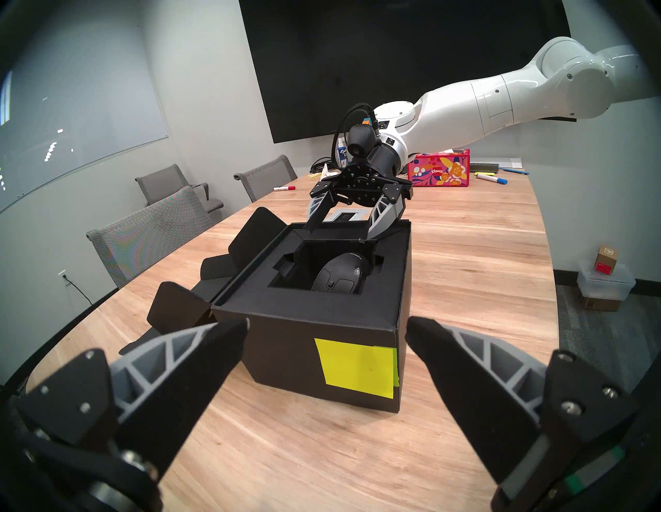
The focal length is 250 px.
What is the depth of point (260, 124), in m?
1.746
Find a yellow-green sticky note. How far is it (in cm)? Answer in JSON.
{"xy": [359, 367], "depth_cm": 24.4}
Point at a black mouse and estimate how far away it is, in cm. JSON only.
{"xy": [339, 274], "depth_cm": 33.7}
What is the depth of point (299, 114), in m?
1.434
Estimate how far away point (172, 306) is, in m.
0.314
